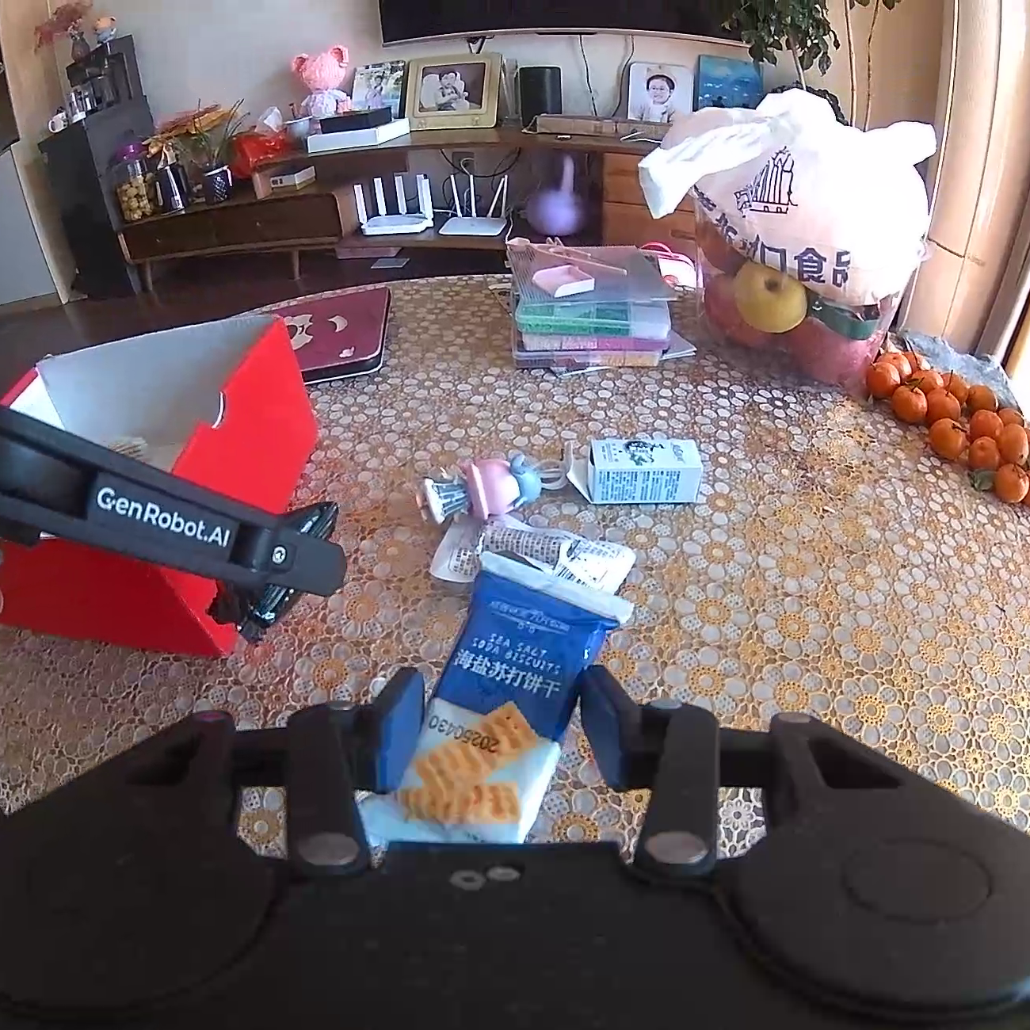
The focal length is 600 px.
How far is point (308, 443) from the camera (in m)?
0.432
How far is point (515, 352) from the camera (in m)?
0.495
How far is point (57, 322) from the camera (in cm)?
216.1
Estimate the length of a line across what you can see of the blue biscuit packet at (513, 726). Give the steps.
Physical size ≈ 3.0 cm
Opposite edges: (437, 689), (559, 749)
Size in the image = √((559 - 437)² + (749 - 689)²) = 136 px
